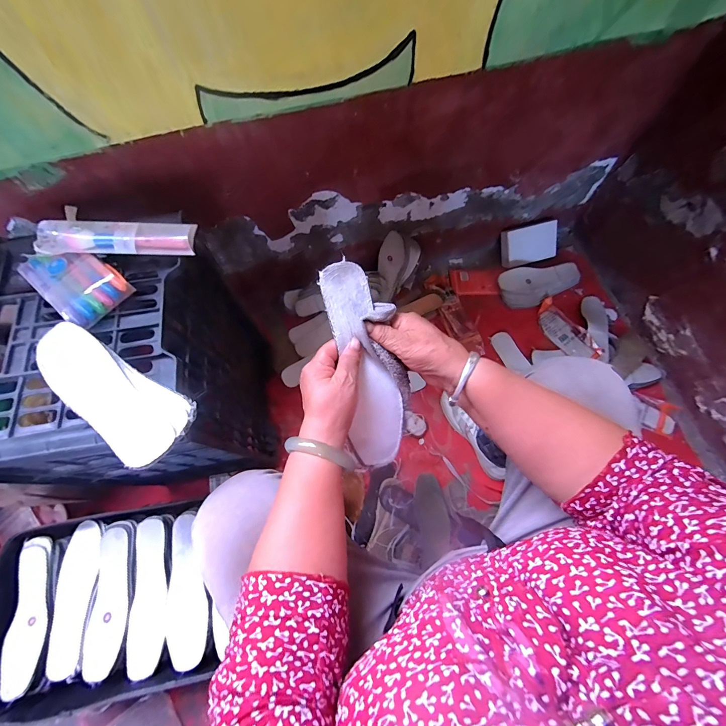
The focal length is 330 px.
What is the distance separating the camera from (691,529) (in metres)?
0.235

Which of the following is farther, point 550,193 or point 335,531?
point 550,193

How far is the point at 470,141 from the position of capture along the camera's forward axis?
0.675m

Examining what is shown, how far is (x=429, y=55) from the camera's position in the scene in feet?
1.679

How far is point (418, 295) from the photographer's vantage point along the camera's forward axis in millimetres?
959

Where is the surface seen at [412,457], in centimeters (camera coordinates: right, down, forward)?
(12.0, 22.9, 80.5)

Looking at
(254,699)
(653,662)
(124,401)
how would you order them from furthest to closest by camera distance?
(124,401), (254,699), (653,662)

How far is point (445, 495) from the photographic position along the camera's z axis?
2.538 feet

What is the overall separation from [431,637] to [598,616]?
0.112 m

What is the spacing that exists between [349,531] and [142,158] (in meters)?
0.795

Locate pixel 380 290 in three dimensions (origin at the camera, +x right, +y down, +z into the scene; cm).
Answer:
(4.8, -19.4, 89.5)

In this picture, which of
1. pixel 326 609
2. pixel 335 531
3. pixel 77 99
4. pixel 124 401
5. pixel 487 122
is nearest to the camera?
pixel 326 609

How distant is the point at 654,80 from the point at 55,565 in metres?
1.474

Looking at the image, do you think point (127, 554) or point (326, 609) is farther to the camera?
point (127, 554)

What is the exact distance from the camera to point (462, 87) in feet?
1.885

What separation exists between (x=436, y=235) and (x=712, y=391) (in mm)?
740

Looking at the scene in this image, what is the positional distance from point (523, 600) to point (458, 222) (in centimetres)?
86.8

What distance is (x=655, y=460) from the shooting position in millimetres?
297

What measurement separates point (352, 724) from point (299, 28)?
0.713m

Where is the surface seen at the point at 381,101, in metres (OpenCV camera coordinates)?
(0.031, -0.435, 0.555)

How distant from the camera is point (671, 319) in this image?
2.667ft

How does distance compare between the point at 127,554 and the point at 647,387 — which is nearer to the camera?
the point at 127,554

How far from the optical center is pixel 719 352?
732mm
